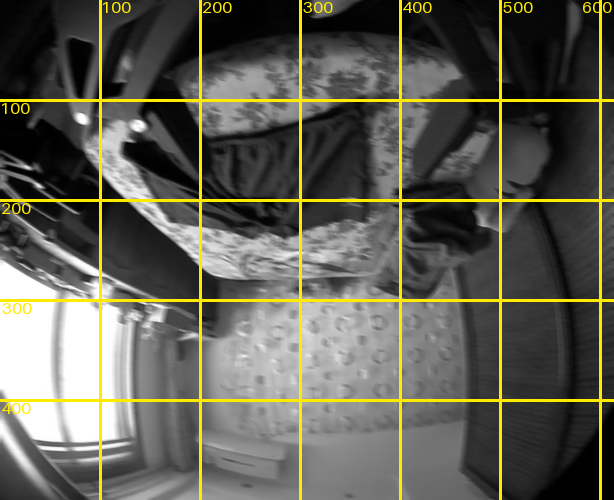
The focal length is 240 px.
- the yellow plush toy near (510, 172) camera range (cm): 40.0
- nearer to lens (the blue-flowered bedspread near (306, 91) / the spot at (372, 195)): blue-flowered bedspread near (306, 91)
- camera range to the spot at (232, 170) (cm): 34.5
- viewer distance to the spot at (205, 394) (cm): 181.2
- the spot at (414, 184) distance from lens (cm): 38.2
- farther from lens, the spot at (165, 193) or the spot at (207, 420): spot at (207, 420)
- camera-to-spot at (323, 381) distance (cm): 181.0
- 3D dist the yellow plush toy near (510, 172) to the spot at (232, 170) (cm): 59.0
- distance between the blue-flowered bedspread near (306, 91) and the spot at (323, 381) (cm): 211.9
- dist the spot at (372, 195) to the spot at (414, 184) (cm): 8.0
